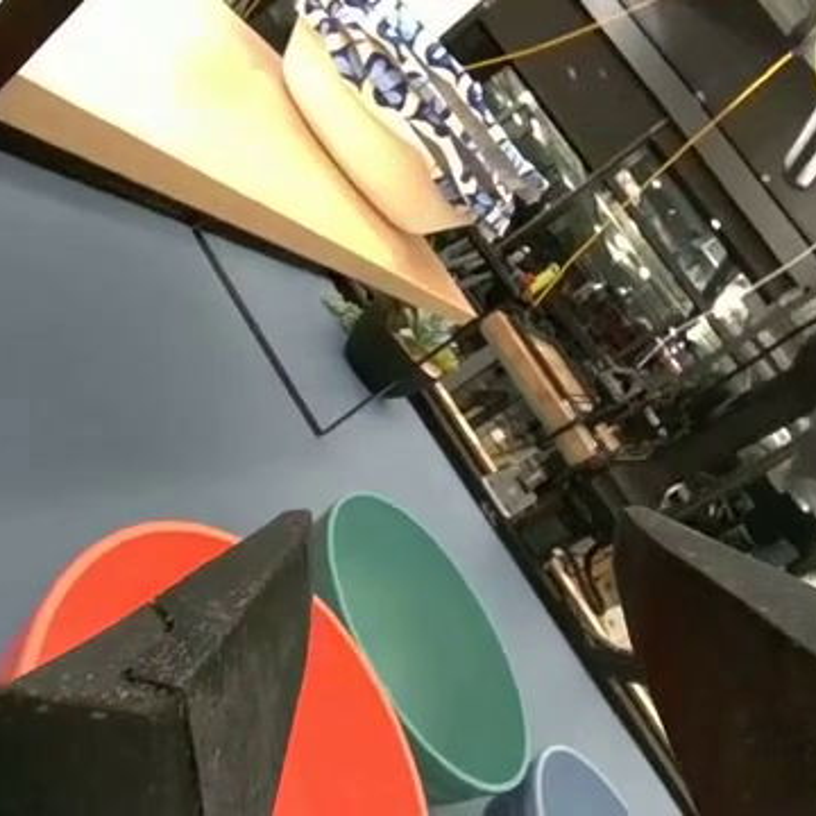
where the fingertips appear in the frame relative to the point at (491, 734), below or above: above
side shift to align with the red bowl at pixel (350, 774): left by 0.027 m
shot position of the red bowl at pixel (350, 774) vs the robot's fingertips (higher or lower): lower
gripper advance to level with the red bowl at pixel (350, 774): 0.098 m
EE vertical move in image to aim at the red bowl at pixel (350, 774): down
